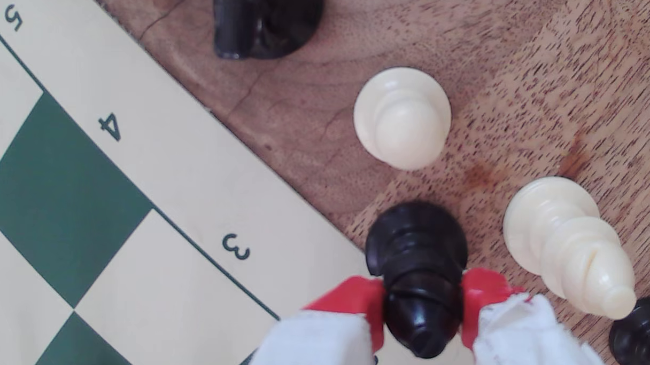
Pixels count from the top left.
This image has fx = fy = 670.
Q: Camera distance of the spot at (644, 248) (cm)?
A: 13.3 cm
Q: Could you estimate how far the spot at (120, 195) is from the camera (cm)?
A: 13.7 cm
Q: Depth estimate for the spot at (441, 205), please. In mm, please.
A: 134 mm
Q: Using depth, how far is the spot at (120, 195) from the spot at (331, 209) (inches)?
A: 1.8 in
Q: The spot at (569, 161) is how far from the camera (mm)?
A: 130 mm
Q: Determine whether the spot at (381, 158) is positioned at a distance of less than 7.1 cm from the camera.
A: no
